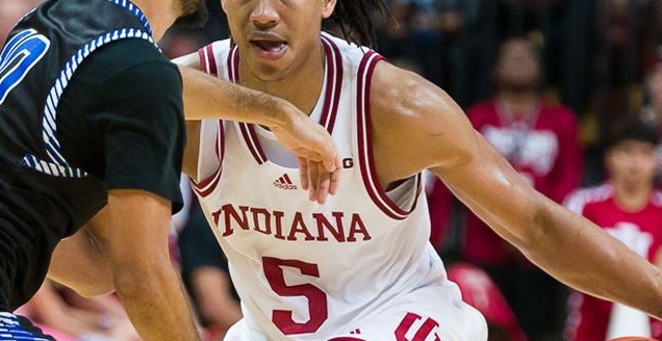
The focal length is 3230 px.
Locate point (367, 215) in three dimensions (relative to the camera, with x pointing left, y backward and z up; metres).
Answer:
(-0.10, -8.61, -0.12)

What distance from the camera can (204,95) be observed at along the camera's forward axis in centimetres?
824

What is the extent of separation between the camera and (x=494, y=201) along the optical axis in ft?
27.5

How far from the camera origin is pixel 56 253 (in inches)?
329

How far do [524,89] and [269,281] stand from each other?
31.1 ft

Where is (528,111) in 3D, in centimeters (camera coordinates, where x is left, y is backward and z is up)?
(-110, -1807, 33)

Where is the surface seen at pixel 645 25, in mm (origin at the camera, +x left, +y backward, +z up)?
(-1890, -19443, 872)

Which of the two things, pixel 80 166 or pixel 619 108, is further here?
pixel 619 108

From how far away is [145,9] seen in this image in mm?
7350

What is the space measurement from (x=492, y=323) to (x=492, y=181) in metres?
9.11

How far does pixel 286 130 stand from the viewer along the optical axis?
8.15 m

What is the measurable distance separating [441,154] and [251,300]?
0.96 metres

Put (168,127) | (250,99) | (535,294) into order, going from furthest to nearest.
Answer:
(535,294) > (250,99) > (168,127)

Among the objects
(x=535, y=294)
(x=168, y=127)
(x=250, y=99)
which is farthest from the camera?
(x=535, y=294)

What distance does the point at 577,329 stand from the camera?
55.1 feet

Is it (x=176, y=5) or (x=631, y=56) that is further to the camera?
(x=631, y=56)

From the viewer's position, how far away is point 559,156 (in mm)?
17902

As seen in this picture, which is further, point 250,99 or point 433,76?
point 433,76

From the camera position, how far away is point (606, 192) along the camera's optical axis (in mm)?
16956

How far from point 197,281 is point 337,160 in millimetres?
7443

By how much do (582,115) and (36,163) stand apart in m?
12.8

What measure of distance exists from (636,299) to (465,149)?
0.66 m

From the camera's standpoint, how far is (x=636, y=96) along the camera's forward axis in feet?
64.3
